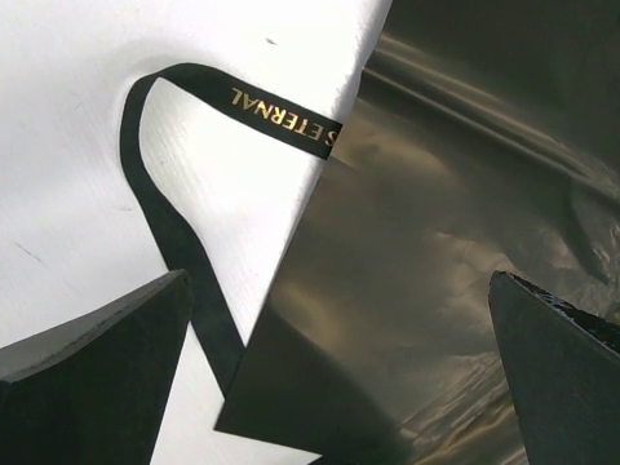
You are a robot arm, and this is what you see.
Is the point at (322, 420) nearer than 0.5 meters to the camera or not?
yes
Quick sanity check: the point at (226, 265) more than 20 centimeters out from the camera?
yes
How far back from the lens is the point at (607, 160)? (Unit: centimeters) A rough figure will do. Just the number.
37
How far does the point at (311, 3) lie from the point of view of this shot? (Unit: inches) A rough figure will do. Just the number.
12
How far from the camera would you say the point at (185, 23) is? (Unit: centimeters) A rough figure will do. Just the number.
29
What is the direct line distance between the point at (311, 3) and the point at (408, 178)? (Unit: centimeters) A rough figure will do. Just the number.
13
